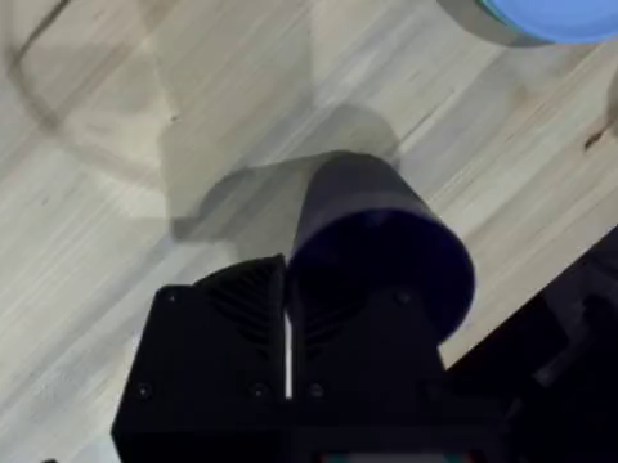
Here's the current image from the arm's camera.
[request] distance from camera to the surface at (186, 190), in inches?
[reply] 10.2 inches
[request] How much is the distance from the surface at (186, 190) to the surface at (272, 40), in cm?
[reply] 9.3 centimeters
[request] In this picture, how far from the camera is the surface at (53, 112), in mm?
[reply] 225 millimeters
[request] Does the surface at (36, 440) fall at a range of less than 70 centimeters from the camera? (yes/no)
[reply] yes
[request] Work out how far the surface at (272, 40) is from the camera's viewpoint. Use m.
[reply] 0.242 meters
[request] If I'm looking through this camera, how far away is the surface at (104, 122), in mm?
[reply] 234 millimeters
